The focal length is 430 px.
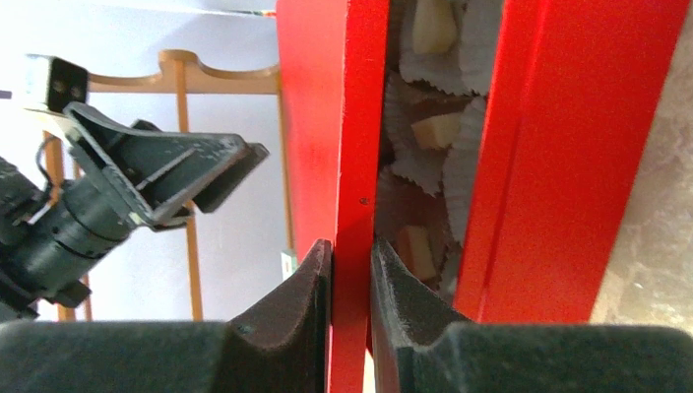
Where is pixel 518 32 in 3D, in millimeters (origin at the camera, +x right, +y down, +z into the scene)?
(51, -48, 125)

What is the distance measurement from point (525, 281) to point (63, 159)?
516mm

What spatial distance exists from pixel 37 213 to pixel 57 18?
39.1 centimetres

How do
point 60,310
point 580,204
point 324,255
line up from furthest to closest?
point 60,310, point 580,204, point 324,255

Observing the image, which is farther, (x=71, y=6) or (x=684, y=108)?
(x=71, y=6)

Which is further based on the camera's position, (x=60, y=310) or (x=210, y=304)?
(x=210, y=304)

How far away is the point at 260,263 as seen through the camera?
2.226 feet

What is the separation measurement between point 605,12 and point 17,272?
399 mm

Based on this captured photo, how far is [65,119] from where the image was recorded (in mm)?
326

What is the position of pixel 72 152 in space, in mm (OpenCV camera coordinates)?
(-197, -32, 310)

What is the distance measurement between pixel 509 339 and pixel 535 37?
0.118 m

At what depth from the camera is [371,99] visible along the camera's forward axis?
11.7cm

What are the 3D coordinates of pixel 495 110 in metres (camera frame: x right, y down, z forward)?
(0.046, -0.027, 0.132)

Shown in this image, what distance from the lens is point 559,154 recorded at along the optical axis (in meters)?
0.141

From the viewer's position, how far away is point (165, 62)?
0.469m

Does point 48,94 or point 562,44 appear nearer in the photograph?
point 562,44

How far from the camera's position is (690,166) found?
0.419 ft

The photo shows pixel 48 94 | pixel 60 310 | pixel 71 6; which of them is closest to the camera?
pixel 48 94

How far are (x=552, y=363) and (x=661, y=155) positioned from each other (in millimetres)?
139

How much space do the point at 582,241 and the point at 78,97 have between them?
375 mm

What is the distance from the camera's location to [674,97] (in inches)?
5.17

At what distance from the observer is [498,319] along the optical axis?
0.528 ft

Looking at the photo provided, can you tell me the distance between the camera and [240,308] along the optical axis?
0.676m
